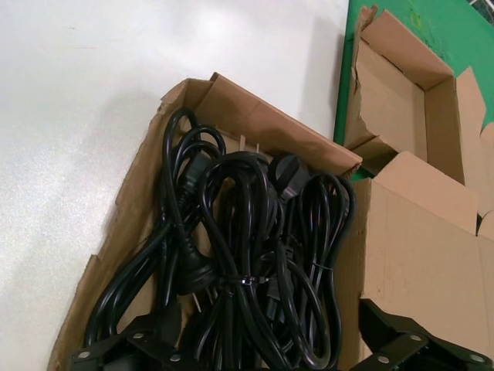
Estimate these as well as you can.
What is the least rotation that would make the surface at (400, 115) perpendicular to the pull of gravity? about 2°
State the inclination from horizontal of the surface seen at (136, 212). about 59°
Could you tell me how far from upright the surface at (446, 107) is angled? about 8°
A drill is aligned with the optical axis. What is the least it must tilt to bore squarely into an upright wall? about 56°
